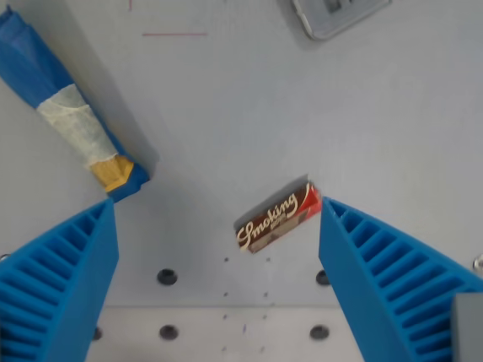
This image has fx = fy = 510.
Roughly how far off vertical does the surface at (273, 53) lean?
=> roughly 90 deg
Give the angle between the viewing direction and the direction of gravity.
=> roughly 23 deg
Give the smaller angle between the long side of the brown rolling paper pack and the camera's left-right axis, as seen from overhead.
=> roughly 36 deg
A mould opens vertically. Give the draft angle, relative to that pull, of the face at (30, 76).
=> roughly 86 deg
